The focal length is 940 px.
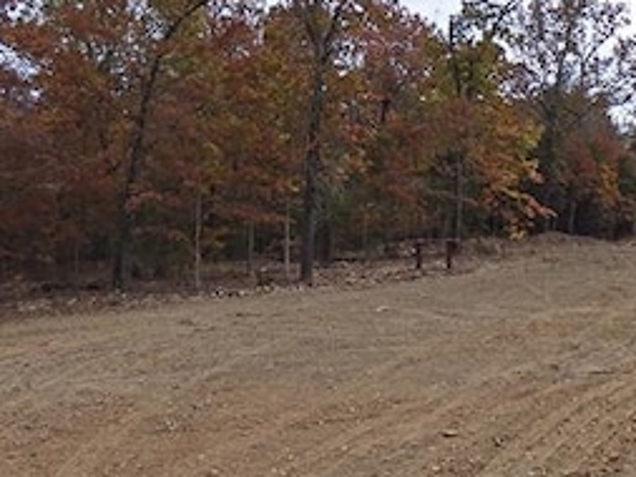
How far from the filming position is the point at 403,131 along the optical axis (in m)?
25.3

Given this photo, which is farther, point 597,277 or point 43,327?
point 597,277

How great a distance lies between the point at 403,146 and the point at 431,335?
1526 centimetres

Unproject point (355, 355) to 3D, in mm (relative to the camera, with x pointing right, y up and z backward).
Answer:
(400, -1186, -9594)

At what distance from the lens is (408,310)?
13204mm

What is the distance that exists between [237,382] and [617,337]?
4.18 m

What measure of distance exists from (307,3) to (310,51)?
1.07 meters

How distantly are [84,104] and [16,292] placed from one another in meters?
5.66

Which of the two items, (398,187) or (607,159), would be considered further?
(607,159)

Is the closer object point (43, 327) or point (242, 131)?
point (43, 327)

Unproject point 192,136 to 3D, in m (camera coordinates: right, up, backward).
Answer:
(-2.51, 2.09, -20.14)

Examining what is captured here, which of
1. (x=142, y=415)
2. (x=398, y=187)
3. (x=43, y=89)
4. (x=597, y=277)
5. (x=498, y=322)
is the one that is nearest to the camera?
(x=142, y=415)

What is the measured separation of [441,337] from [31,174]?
12.4m

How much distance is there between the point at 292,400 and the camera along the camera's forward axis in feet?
25.5

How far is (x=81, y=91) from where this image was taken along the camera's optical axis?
20.4 metres

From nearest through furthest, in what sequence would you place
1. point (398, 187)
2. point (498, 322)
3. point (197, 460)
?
point (197, 460) → point (498, 322) → point (398, 187)

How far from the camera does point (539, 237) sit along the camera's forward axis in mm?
29220

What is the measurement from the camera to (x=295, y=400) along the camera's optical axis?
25.5 ft

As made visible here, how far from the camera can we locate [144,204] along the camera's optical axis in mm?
21687

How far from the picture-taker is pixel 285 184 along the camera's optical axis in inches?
828

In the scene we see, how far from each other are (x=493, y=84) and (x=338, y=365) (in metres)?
21.0

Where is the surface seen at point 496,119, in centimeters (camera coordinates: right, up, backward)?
(498, 332, -2593)

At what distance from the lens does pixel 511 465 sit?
564 centimetres
